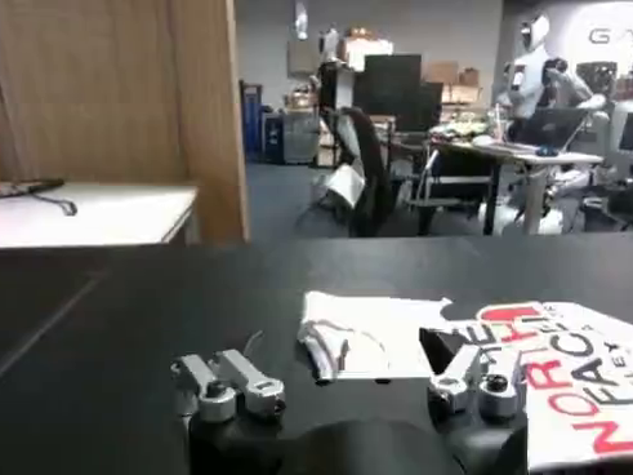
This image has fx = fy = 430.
distance from camera to pixel (x=587, y=225)?
A. 5.3 m B. 3.1 m
B
What is the depth separation between the T-shirt @ (x=558, y=380) and pixel (x=271, y=65), the farther of the two?
A. 6.0 m B. 0.7 m C. 2.9 m D. 1.4 m
A
Could you estimate how far pixel (x=272, y=159) is from the camera?
A. 4.5 m B. 6.6 m
B
Distance between pixel (x=271, y=65) and the T-shirt @ (x=558, y=380) please
A. 3.1 m B. 4.5 m C. 6.6 m D. 9.7 m
C
